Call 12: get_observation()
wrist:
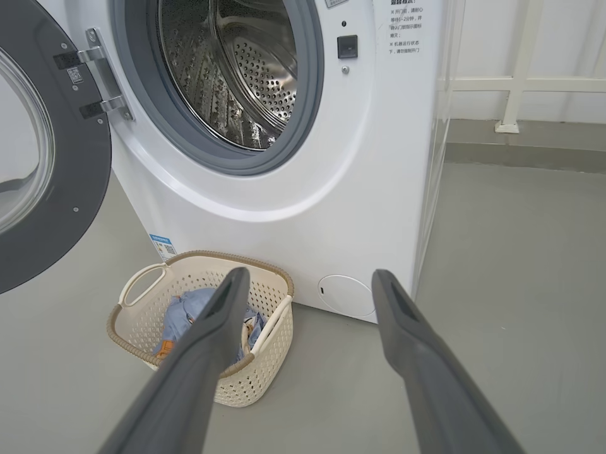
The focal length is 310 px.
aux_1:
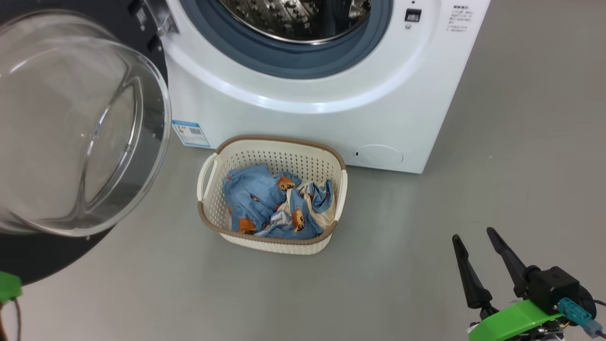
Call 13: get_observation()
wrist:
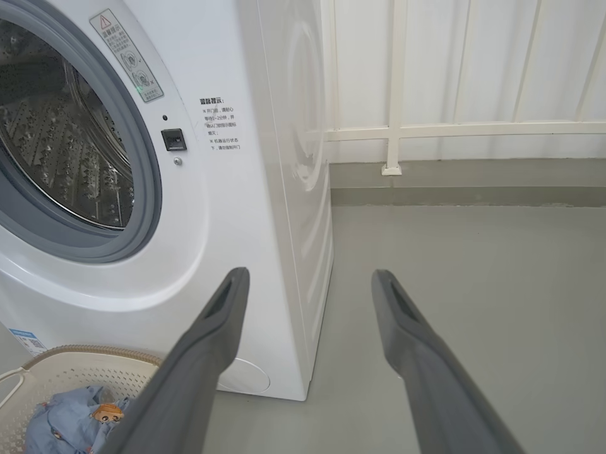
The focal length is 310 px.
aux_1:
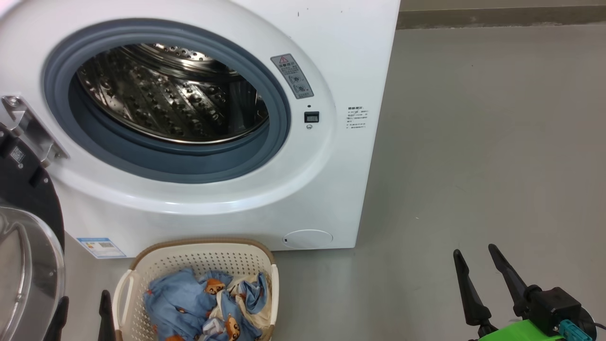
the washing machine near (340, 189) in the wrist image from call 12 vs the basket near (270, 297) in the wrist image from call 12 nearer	the washing machine
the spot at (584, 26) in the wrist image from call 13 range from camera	32.2 inches
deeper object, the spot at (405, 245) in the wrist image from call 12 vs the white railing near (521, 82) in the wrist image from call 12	the white railing near (521, 82) in the wrist image from call 12
